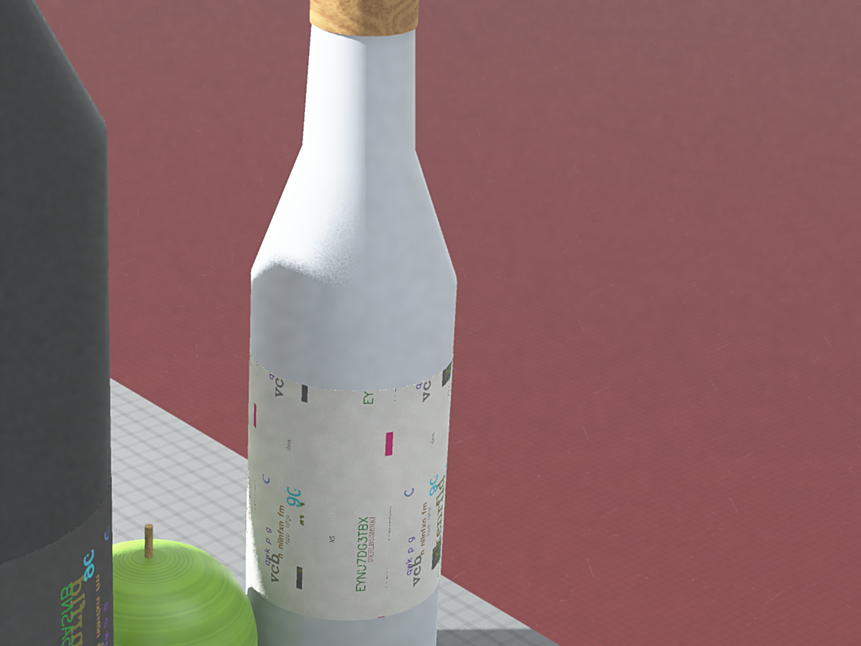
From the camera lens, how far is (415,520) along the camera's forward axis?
0.621 m

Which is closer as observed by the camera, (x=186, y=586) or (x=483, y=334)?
(x=186, y=586)

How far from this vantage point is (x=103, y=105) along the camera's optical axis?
414.0cm

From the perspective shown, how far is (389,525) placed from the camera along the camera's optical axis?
615 millimetres

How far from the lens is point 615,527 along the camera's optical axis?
2632 mm

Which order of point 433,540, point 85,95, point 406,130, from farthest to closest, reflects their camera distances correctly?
point 433,540 > point 406,130 > point 85,95

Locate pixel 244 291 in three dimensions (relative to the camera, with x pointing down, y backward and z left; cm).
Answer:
(-4.9, -328.9, 29.1)

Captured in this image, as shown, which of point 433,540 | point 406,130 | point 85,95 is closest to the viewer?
point 85,95

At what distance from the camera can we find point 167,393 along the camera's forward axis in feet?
9.616

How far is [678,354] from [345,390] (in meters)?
2.581

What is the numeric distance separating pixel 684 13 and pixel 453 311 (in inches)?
178.43

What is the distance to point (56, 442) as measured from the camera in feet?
1.373

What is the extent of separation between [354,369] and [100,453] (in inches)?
6.41

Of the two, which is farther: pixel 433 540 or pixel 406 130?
pixel 433 540

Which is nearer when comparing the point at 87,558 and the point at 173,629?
the point at 87,558

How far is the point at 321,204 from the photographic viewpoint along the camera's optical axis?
0.587 metres

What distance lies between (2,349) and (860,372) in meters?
2.811

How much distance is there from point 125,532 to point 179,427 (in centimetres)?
8.8

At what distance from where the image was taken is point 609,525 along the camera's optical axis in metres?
2.639

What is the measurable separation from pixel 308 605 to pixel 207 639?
0.036 meters

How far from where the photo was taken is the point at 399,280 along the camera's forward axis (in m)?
0.589

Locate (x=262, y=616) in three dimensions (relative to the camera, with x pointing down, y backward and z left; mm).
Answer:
(89, -637, 51)

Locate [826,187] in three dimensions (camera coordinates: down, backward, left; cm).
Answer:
(-25.0, -389.4, -73.4)
